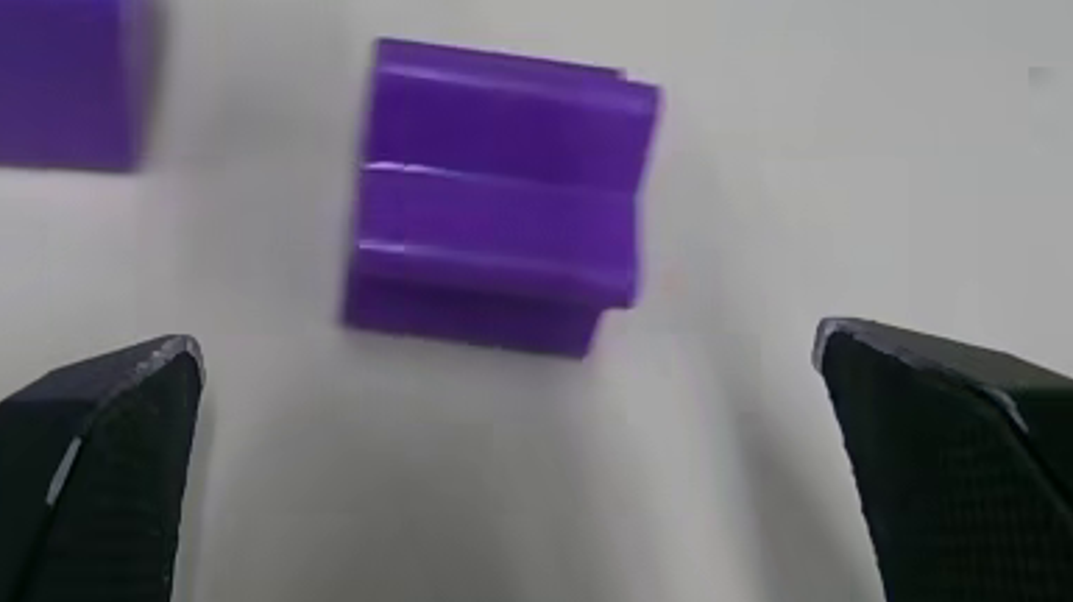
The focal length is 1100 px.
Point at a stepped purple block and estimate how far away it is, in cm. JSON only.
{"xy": [500, 163], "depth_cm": 12.1}
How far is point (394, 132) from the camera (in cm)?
12.0
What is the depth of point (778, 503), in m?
0.124
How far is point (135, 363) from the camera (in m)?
0.087
